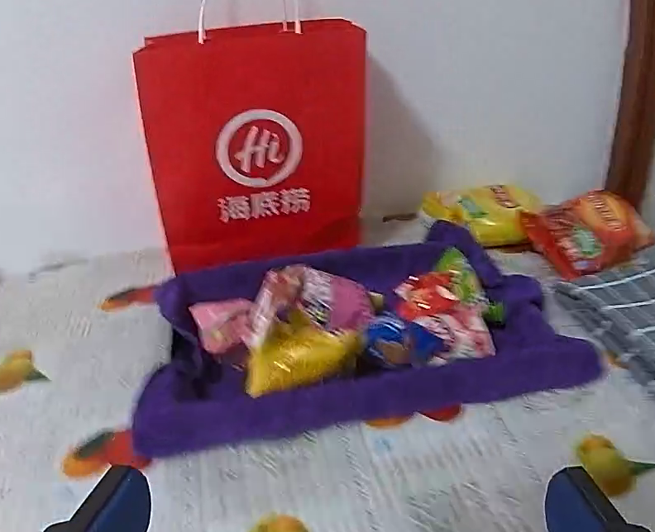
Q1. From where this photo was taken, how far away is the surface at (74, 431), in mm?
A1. I'd say 373 millimetres.

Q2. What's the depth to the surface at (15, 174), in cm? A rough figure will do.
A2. 56 centimetres from the camera.

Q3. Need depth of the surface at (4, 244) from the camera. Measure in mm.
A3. Roughly 600 millimetres from the viewpoint.

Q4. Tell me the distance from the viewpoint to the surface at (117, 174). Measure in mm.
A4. That's 601 millimetres.

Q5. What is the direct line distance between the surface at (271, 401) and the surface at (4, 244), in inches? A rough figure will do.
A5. I'd say 19 inches.

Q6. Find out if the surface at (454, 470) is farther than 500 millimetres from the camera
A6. Nope.

